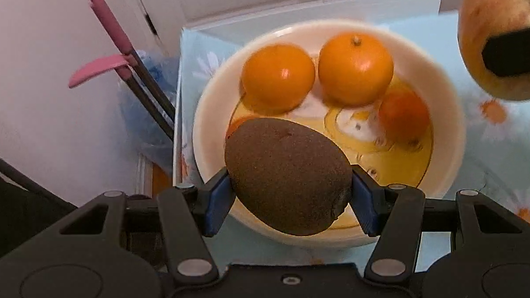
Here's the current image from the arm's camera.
the way the white bowl at (414, 67) has to move sideways to be horizontally centred in the shot: left.
The side of the image the white bowl at (414, 67) must move toward to reach the brown kiwi is the left.
toward the brown kiwi, the camera-relative depth direction for the white bowl at (414, 67): closer
Sliding the brown kiwi over to the white bowl at (414, 67) would move it in the image in this vertical direction: up.
